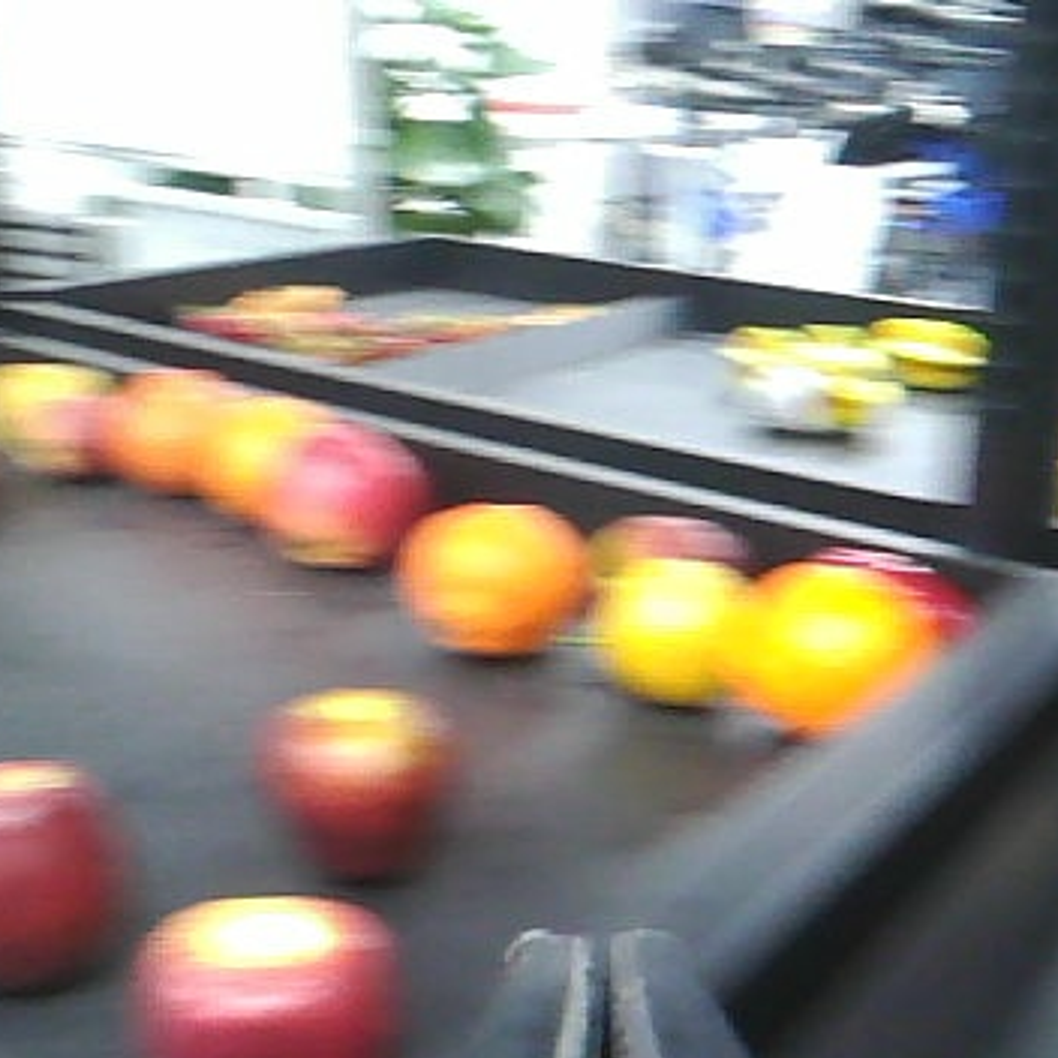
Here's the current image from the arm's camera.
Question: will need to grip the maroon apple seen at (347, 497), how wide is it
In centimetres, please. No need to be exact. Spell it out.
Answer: Nine centimetres.

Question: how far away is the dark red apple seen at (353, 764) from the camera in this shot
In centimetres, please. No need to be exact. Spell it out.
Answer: Sixty-two centimetres.

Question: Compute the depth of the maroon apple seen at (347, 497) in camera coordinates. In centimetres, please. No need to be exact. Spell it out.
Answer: Ninety-nine centimetres.

